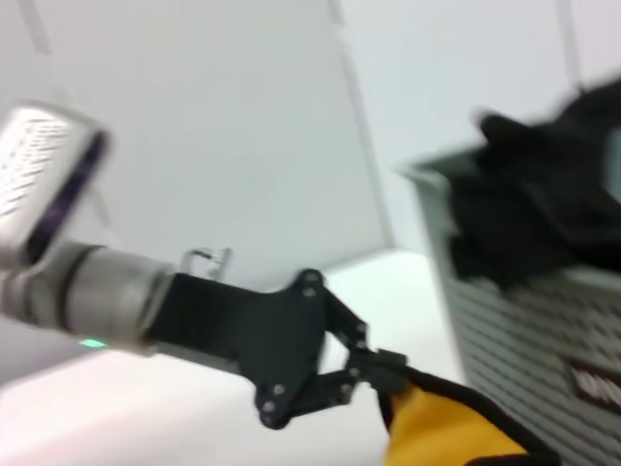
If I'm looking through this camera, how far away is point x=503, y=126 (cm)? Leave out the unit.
33.0
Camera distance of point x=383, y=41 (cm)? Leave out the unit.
80.8
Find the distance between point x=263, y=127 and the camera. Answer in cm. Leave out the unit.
83.3
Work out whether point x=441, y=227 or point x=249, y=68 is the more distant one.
point x=249, y=68
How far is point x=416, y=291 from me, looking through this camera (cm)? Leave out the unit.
76.7
